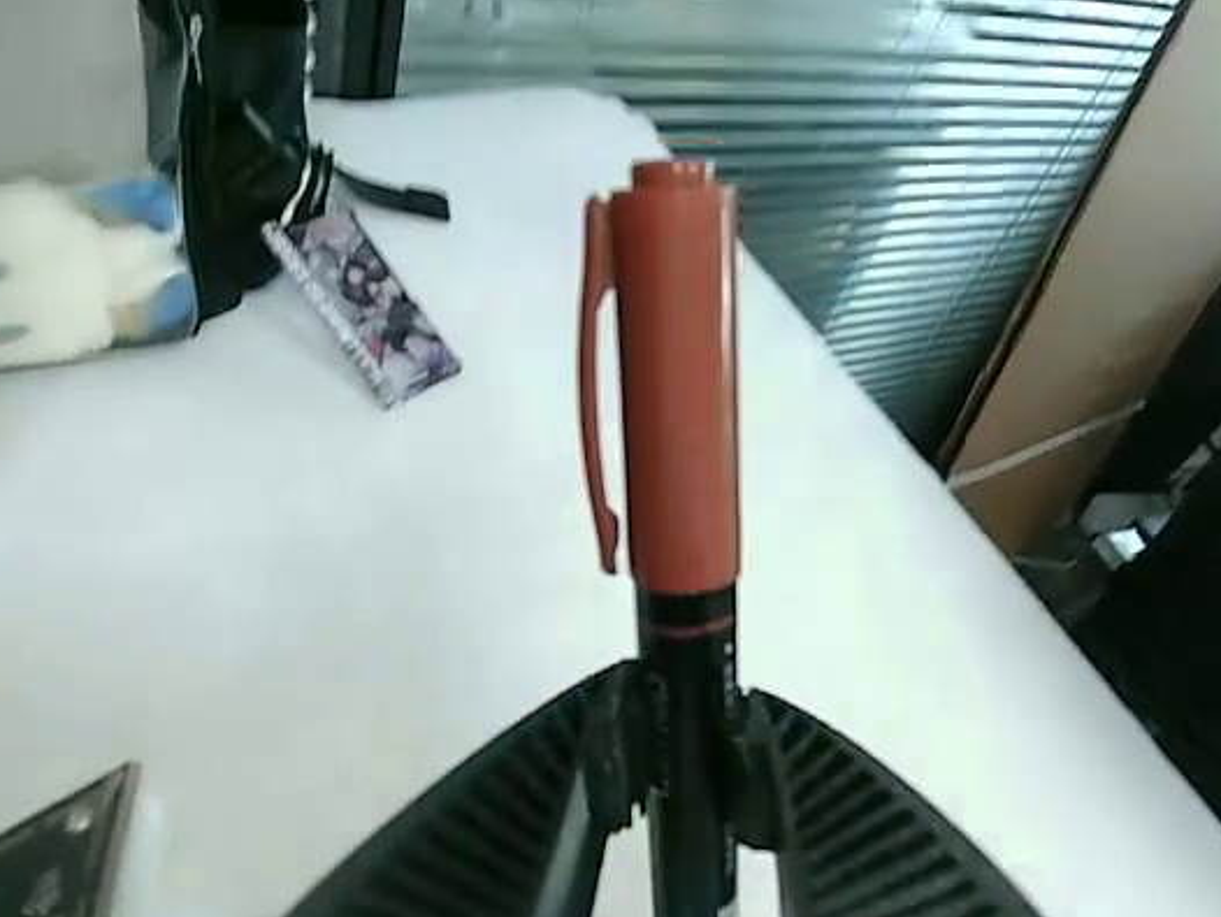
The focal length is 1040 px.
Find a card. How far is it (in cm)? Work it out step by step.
Pixel: (360, 302)
Opposite edges: (305, 223), (425, 388)
Size in the image = √((425 − 305)² + (388 − 223)²) = 204 px
Physical size ≈ 10.0 cm
Distance from the camera = focal length × physical size / size in the image = 1040 × 10.0 / 204 = 51.0 cm
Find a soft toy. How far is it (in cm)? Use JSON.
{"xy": [56, 256], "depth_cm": 42.5}
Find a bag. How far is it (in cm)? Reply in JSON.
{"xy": [217, 117], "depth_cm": 44.9}
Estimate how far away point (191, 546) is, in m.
0.437
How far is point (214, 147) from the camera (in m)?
0.453
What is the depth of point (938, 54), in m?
1.005
